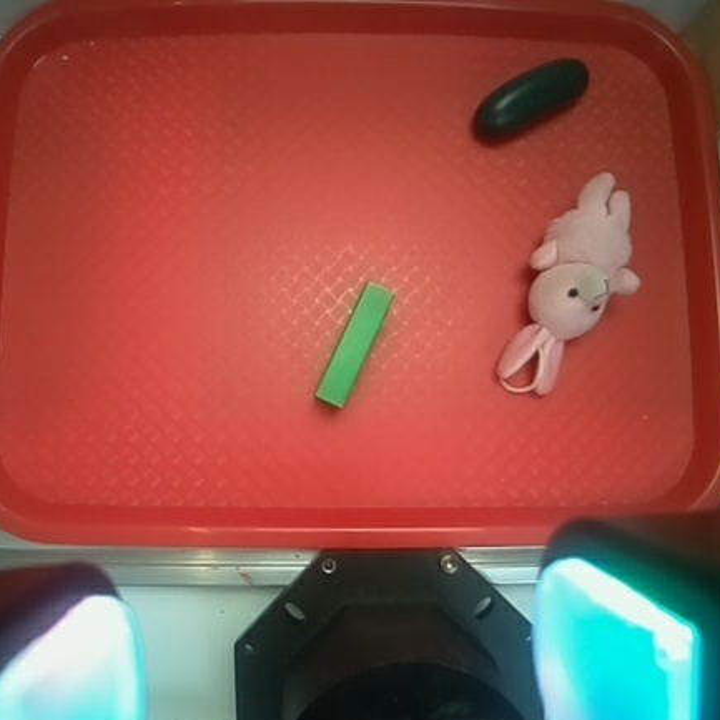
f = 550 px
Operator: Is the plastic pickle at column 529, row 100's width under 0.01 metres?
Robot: no
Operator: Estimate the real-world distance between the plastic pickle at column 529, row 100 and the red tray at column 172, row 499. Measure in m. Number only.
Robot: 0.294
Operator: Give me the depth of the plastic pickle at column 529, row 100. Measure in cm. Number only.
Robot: 29.4
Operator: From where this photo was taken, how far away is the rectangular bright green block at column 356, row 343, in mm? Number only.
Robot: 281
